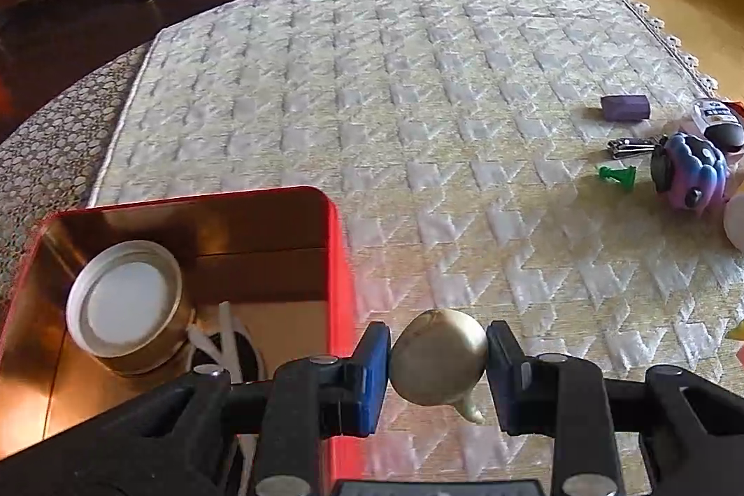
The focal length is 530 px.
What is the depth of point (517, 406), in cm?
9.8
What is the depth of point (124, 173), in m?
0.35
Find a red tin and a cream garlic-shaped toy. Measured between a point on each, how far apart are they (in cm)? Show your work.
Red tin: at (335, 261), depth ≈ 22.9 cm
Cream garlic-shaped toy: at (440, 366), depth ≈ 12.8 cm
Gap across the image ≈ 4.9 cm
Depth gap = 22.9 − 12.8 = 10.1 cm
Total distance = √(gap across the image² + depth gap²) = √(4.9² + 10.1²) = 11.2 cm
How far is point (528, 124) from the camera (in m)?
0.38
